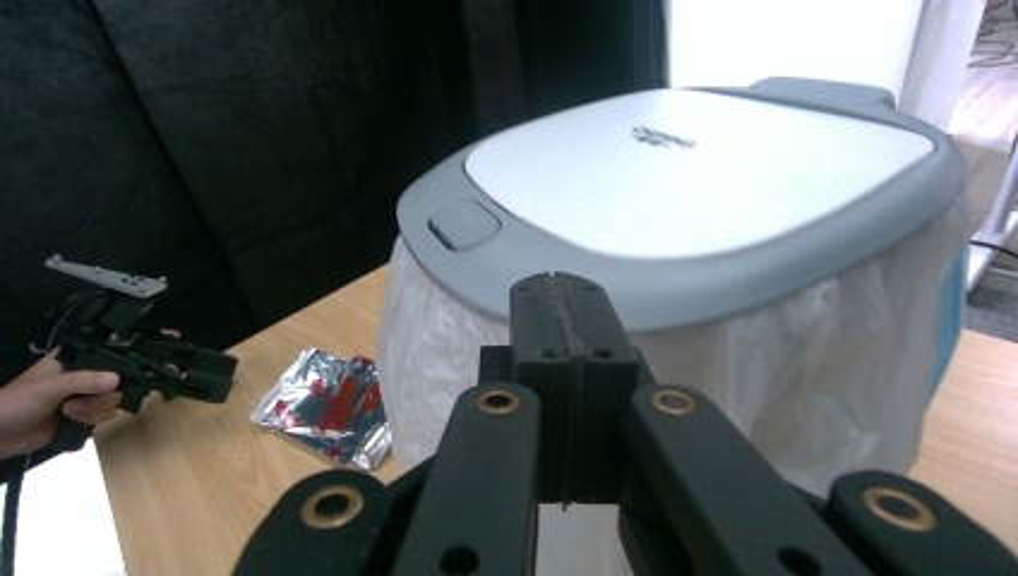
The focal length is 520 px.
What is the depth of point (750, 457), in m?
0.060
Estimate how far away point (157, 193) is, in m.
1.137
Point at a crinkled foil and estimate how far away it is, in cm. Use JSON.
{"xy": [320, 406], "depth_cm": 48.7}
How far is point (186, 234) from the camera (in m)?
1.202
